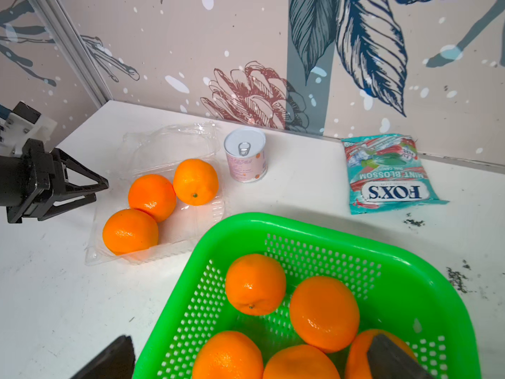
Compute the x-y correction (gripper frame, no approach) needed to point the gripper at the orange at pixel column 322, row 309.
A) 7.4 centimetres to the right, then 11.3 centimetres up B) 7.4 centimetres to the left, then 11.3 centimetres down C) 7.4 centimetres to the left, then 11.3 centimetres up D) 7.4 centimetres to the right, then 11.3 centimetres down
D)
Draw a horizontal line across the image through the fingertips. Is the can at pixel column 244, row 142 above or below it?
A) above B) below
A)
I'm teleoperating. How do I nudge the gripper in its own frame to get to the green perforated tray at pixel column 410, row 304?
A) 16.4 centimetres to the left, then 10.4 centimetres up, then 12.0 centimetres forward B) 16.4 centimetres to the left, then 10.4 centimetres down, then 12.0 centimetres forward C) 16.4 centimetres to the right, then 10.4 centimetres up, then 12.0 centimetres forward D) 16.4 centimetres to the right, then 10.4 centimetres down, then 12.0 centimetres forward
D)
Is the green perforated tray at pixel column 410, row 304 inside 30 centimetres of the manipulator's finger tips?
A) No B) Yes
B)
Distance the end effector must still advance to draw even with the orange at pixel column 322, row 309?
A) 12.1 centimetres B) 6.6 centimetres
A)
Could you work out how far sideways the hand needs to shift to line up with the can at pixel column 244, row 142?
1.5 centimetres to the left
